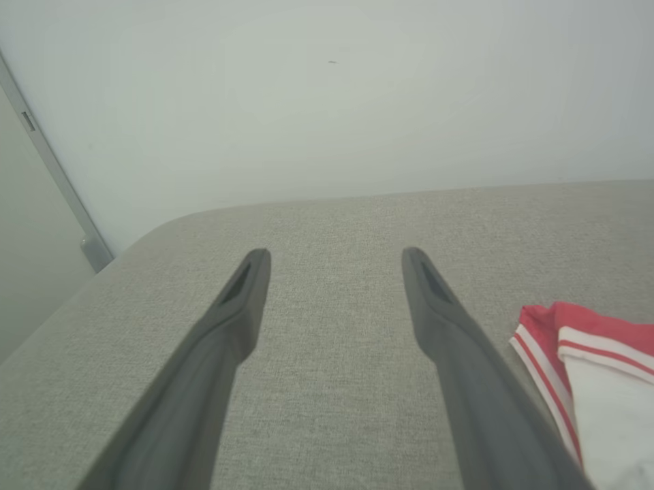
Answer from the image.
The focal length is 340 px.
1. Give me the depth of the spot at pixel (201, 223). [cm] Round it. Answer in JSON.
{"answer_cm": 48}
2. Is distance camera to the spot at pixel (556, 190) smaller than 92 cm? Answer in JSON.
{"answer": true}
3. Say the depth of the spot at pixel (635, 279). [cm] Round it. Answer in JSON.
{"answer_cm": 23}
